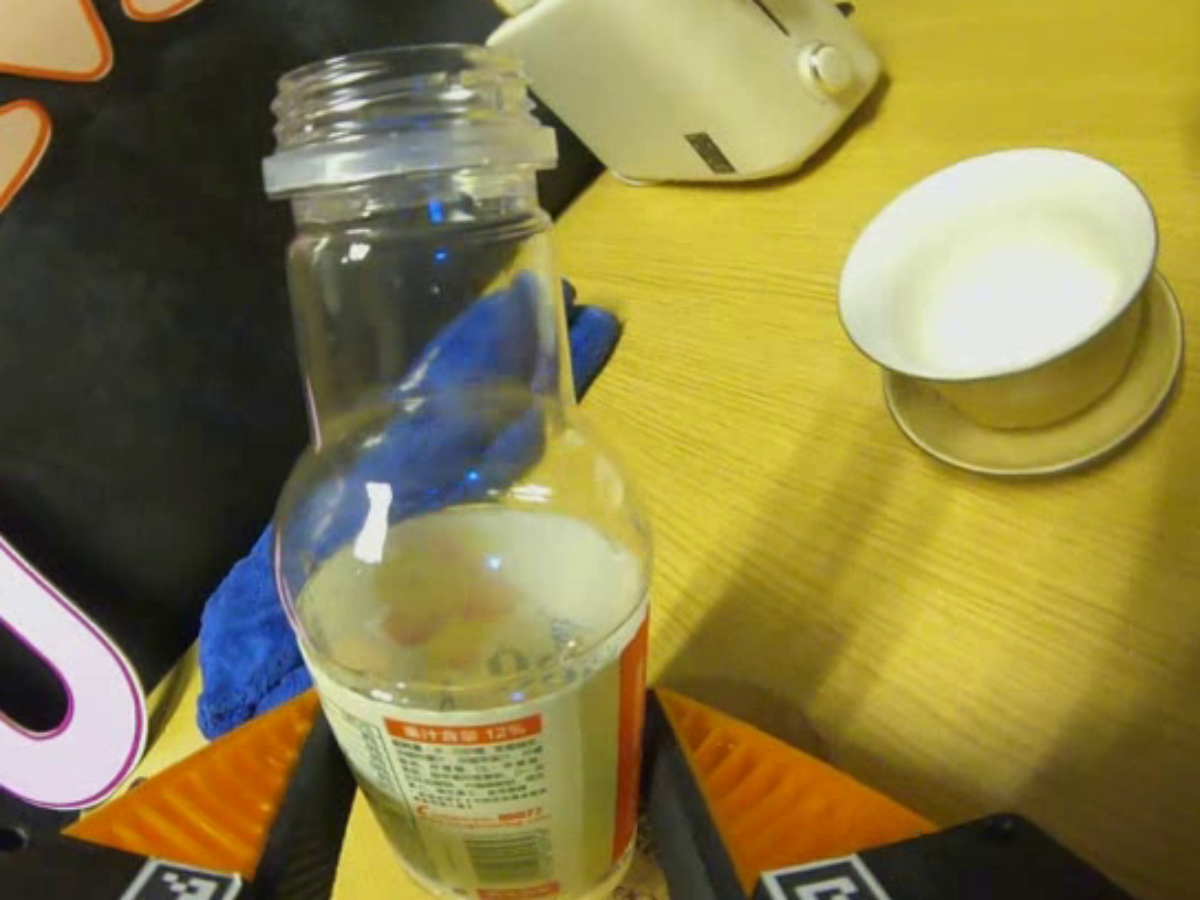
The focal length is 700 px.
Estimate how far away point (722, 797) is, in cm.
9.0
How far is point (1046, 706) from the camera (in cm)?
10.8
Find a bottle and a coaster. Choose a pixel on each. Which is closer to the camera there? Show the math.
Bottle: at (464, 550), depth ≈ 8.8 cm
Coaster: at (1042, 451), depth ≈ 14.4 cm
Compare the depths: 8.8 < 14.4
Closer: bottle
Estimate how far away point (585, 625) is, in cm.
9.1
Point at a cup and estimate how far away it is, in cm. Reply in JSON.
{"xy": [1002, 263], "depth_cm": 17.0}
